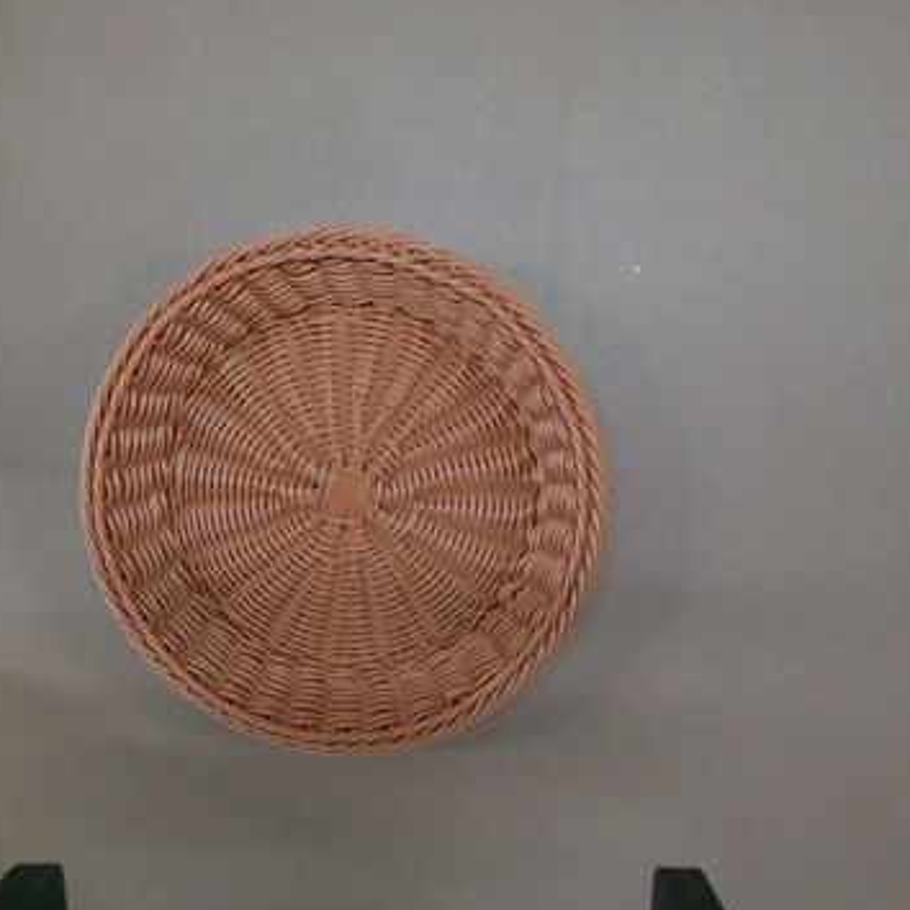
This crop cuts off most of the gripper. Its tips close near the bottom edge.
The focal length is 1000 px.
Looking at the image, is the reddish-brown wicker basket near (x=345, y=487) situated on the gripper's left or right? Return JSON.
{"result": "left"}

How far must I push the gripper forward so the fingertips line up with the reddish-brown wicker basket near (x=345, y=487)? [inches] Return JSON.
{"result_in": 17.4}

